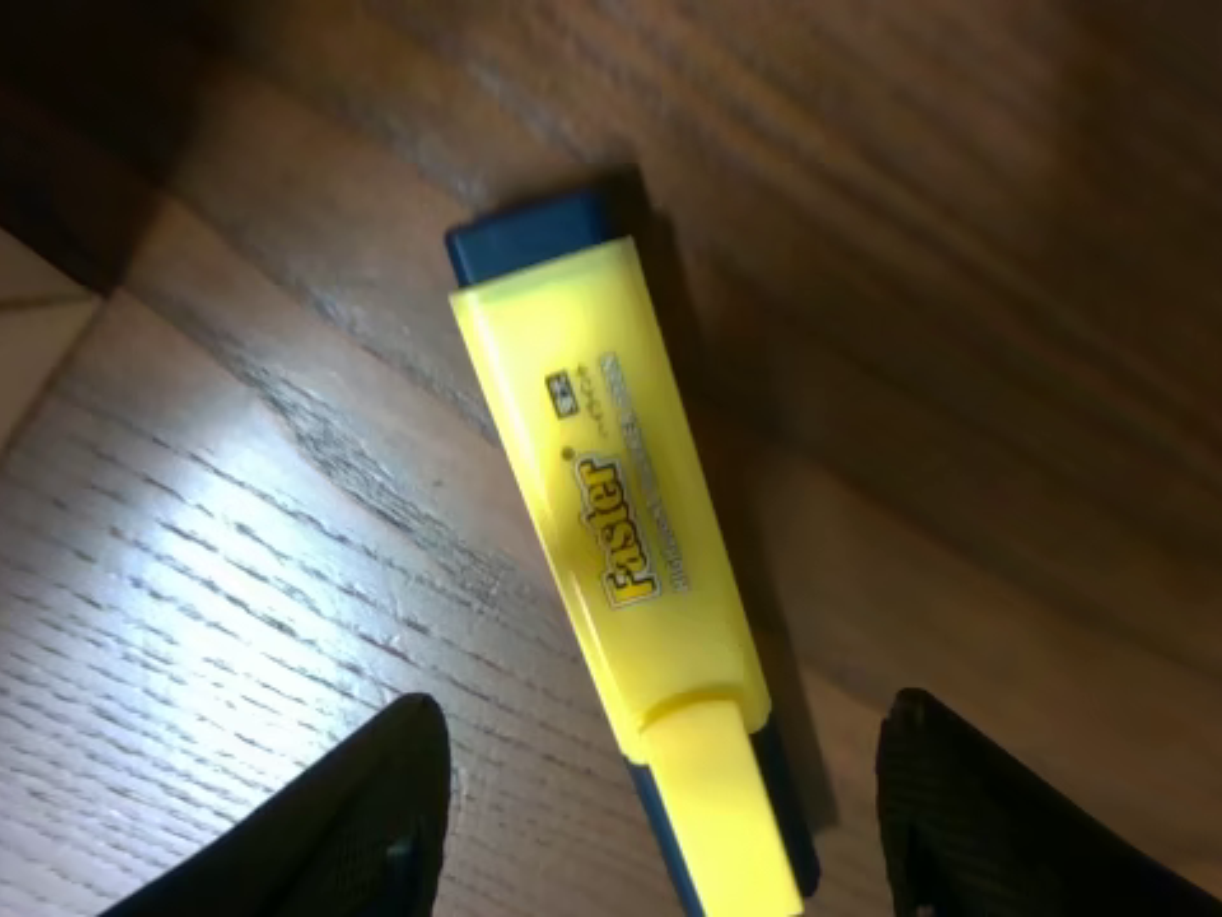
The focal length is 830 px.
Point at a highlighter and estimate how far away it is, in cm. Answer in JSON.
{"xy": [551, 301], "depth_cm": 10.6}
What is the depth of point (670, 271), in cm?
12.0
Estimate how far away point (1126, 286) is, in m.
0.123
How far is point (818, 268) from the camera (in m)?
0.120
